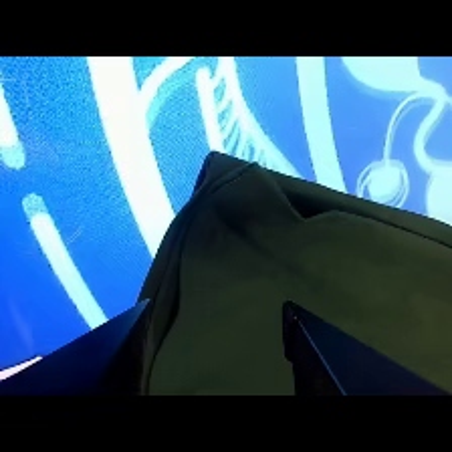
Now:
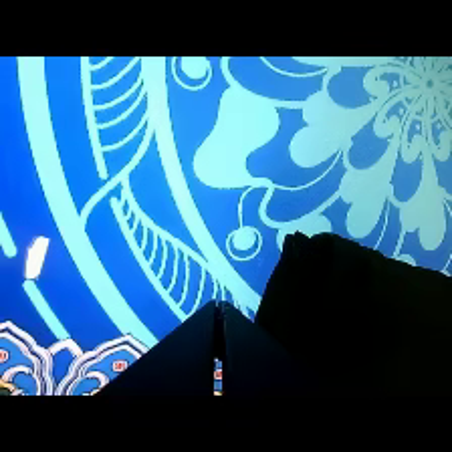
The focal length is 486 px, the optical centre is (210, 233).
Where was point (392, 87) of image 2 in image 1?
out of view
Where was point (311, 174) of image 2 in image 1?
out of view
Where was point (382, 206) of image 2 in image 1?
out of view
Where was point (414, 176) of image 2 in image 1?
out of view
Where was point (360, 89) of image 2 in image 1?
out of view
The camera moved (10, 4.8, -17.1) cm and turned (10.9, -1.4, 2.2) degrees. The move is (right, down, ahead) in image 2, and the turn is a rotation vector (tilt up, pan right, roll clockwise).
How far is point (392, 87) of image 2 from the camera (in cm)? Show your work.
In image 1: out of view, so can't triangulate
Depth ~ 51.0 cm
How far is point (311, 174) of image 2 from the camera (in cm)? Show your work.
In image 1: out of view, so can't triangulate
Depth ~ 49.4 cm
